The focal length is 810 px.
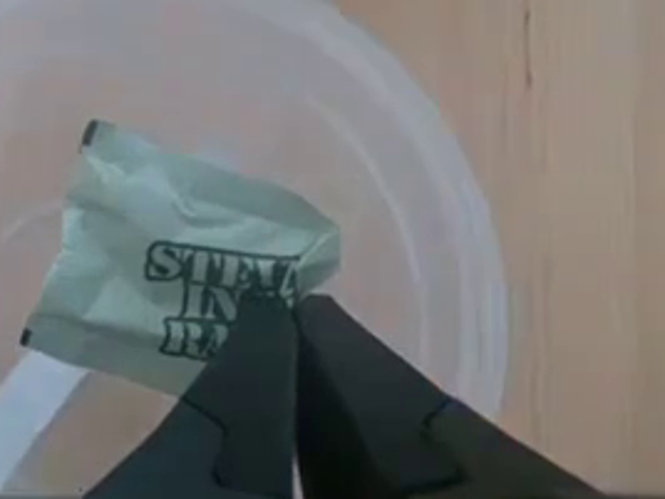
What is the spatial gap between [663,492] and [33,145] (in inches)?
5.81

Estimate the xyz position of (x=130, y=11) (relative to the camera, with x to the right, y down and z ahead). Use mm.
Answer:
(-33, -38, 125)

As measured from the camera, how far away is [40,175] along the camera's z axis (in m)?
0.16

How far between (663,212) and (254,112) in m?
0.10

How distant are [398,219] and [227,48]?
1.56 inches

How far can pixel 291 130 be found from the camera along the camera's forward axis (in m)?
0.14

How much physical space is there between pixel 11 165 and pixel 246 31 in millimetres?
63

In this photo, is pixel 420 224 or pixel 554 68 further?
pixel 554 68

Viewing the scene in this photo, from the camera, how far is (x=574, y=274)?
0.18 m

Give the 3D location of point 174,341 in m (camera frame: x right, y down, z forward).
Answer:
(-0.022, 0.013, 0.108)

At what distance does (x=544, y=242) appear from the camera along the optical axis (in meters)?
0.18

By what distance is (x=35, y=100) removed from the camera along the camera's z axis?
0.524 ft

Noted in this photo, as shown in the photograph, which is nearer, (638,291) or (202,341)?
(202,341)

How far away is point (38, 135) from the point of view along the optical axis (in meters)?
0.16

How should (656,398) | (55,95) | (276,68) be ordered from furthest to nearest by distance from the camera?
(656,398)
(55,95)
(276,68)

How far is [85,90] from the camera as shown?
0.15m

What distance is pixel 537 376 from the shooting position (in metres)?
0.18

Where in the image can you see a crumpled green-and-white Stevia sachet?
(165,284)
